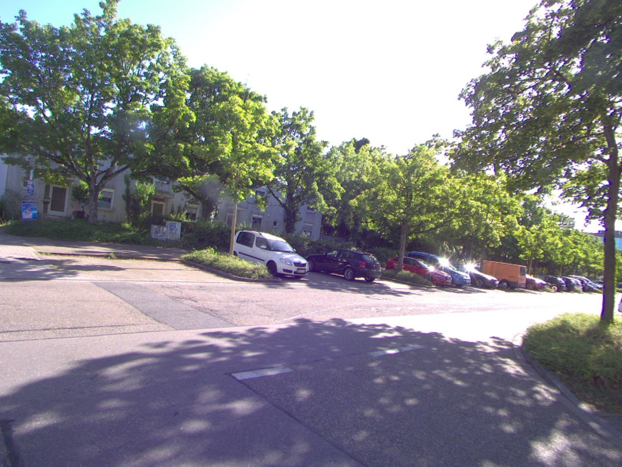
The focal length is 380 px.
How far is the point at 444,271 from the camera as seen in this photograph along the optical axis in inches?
967

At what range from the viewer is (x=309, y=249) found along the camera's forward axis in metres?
27.7

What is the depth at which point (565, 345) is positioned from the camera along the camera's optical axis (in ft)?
20.9

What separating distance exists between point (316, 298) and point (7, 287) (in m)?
7.07

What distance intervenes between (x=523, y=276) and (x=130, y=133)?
2924 cm

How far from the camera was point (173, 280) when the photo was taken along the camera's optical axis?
10.9 meters

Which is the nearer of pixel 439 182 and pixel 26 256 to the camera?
pixel 26 256

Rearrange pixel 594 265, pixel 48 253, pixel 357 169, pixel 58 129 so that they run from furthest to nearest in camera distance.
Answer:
pixel 594 265 > pixel 357 169 > pixel 58 129 > pixel 48 253

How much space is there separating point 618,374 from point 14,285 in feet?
33.9

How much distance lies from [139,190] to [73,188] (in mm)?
4233

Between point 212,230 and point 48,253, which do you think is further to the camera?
point 212,230

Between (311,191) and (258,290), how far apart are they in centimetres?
1518

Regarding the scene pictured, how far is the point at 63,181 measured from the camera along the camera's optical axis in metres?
21.4

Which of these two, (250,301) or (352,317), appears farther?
(250,301)

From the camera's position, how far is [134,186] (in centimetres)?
2914

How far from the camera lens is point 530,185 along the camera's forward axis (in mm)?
9943

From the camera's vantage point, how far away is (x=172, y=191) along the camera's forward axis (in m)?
31.2

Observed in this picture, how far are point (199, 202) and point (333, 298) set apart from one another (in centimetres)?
1990

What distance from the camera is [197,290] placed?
987cm

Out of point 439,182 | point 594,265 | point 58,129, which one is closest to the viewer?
point 58,129

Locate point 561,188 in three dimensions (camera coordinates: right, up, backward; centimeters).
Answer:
(748, 127, -1165)

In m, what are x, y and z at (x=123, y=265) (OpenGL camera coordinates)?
(-6.18, -1.01, -12.50)

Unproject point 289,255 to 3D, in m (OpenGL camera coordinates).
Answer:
(-0.88, -0.82, -15.24)
